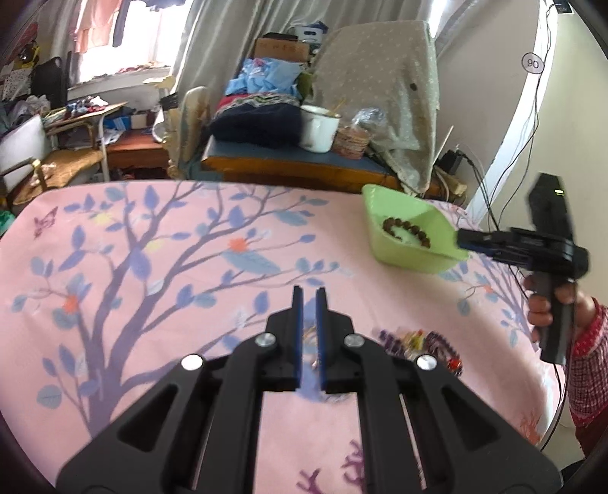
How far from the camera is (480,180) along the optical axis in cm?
51.0

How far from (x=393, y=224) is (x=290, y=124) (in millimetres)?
268

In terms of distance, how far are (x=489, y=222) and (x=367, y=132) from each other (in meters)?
0.508

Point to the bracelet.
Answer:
(406, 231)

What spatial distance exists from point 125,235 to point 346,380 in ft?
1.005

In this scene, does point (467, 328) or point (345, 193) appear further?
point (345, 193)

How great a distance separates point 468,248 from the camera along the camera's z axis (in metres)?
0.243

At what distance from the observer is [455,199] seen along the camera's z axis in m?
0.571

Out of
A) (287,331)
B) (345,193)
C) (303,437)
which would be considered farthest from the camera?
(345,193)

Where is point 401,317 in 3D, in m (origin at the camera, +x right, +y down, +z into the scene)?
(0.111, 0.091, 0.251)

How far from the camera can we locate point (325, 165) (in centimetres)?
44.5

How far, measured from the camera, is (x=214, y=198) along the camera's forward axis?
33.8 cm

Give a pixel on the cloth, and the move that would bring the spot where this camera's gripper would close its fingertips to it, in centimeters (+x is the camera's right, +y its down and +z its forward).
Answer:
(151, 266), offset (-17.4, -0.6, 8.7)

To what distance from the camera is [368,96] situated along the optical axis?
49.9 centimetres

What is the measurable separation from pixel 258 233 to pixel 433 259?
24.2cm

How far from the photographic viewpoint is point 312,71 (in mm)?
778

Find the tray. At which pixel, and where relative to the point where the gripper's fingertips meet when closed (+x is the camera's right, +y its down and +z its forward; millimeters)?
(383, 201), offset (139, -106, 278)

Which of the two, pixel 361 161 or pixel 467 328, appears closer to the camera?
pixel 467 328

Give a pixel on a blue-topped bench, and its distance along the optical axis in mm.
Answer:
(281,155), 426 mm

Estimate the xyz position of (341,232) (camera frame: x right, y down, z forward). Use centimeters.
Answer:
(5.0, -1.1, 35.2)

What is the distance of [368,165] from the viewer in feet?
1.639

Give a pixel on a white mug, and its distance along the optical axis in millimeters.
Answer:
(319, 126), 423 millimeters
